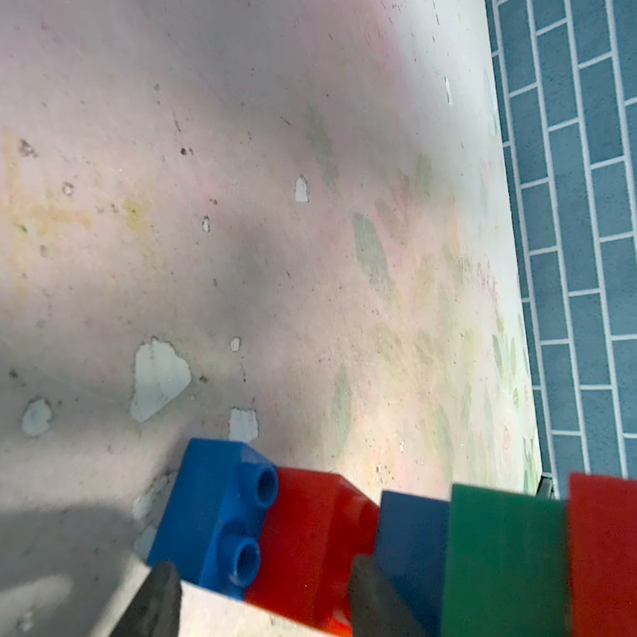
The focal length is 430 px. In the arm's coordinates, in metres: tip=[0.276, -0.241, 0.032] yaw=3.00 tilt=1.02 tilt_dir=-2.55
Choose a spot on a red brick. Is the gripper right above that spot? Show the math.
Red brick: at (306, 547)
Spot straight below the gripper: (247, 558)
Error right in the image ≈ 0.009 m
Error up in the image ≈ 0.001 m
Image right, in the arm's axes = (cos(yaw), sin(yaw)) = (cos(3.00), sin(3.00)) = (-0.990, 0.141)
Image up, in the arm's axes = (-sin(yaw), cos(yaw)) = (-0.141, -0.990)
Move = error right × image right + error up × image up = 0.009 × (-0.990, 0.141) + 0.001 × (-0.141, -0.990) = (-0.009, 0.000) m
Goal = tip + move = (0.276, -0.241) + (-0.009, 0.000) = (0.267, -0.241) m
Distance to move = √((-0.009)² + 0.000²) = 0.009 m
Lined up (within 0.02 m)? 0.009 < 0.02, so yes
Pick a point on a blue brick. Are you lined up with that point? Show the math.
Blue brick: at (220, 520)
Spot straight below the gripper: (247, 558)
Error right in the image ≈ -0.005 m
Error up in the image ≈ 0.007 m
Image right, in the arm's axes = (cos(yaw), sin(yaw)) = (cos(3.00), sin(3.00)) = (-0.990, 0.141)
Image up, in the arm's axes = (-sin(yaw), cos(yaw)) = (-0.141, -0.990)
Move = error right × image right + error up × image up = -0.005 × (-0.990, 0.141) + 0.007 × (-0.141, -0.990) = (0.004, -0.008) m
Goal = tip + move = (0.276, -0.241) + (0.004, -0.008) = (0.280, -0.249) m
Distance to move = √(0.004² + (-0.008)²) = 0.009 m
Lined up (within 0.02 m)? 0.009 < 0.02, so yes
